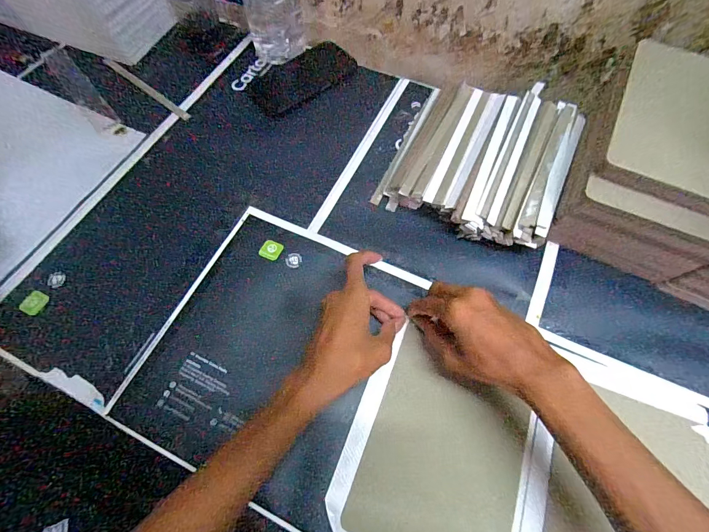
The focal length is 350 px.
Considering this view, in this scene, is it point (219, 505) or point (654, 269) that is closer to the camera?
point (219, 505)

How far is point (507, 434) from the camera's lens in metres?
0.35

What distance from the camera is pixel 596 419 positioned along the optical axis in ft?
0.86

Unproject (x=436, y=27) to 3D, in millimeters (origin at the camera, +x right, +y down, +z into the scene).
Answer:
(130, -378, 552)

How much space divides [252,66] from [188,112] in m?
0.14

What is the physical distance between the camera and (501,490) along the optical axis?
329 mm

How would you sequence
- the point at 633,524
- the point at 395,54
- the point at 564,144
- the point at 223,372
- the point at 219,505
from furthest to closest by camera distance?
the point at 395,54 > the point at 564,144 > the point at 223,372 > the point at 219,505 > the point at 633,524

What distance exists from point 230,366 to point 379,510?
0.20 metres

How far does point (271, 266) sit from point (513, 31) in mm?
492

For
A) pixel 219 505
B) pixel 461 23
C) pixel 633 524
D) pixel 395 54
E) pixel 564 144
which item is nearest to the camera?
pixel 633 524

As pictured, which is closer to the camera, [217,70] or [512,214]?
[512,214]

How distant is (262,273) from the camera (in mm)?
421

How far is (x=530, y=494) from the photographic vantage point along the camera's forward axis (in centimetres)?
32.4

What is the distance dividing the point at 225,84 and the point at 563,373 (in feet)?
1.95

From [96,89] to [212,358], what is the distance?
484mm

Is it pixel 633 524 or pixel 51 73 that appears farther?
pixel 51 73

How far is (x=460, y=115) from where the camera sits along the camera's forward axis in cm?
48.4

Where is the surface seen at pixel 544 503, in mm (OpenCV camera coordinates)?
(176, 220, 322)

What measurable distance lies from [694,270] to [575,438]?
0.836ft

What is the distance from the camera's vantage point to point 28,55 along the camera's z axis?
56.6cm

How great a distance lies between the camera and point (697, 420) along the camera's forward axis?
1.158 feet

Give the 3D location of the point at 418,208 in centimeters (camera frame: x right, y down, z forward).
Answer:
(8.5, -7.6, 45.8)

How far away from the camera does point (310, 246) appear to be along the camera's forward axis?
0.43m
